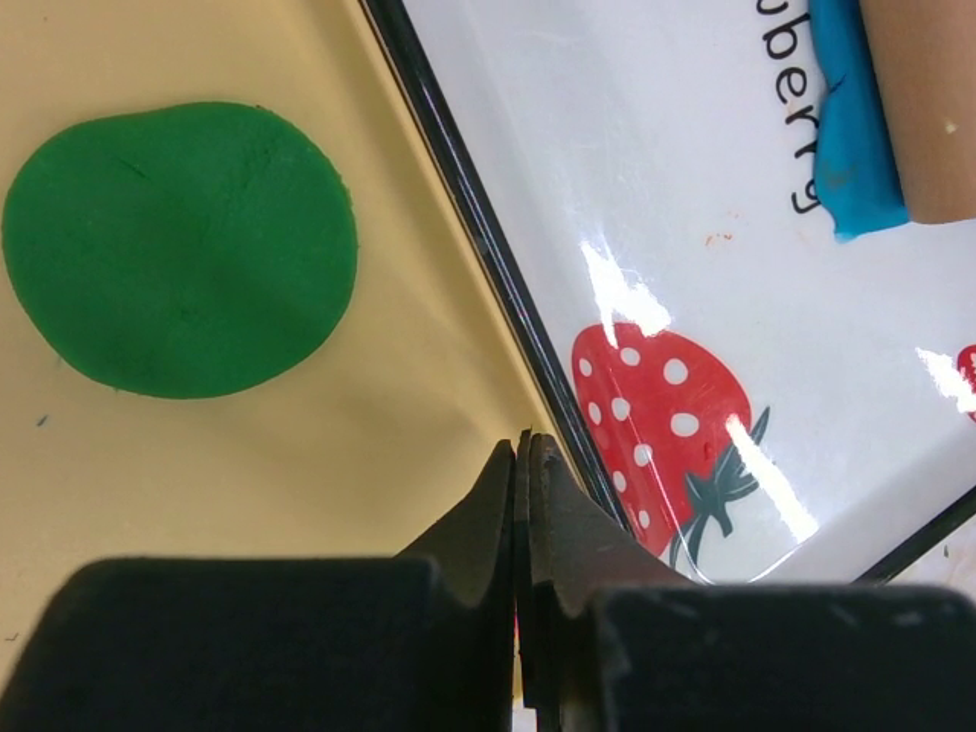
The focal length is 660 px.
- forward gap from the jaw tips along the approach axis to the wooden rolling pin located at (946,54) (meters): 0.09
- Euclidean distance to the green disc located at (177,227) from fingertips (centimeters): 9
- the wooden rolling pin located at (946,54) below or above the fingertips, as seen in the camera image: above
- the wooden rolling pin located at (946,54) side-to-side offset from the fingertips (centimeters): right by 11
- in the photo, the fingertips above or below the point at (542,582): above
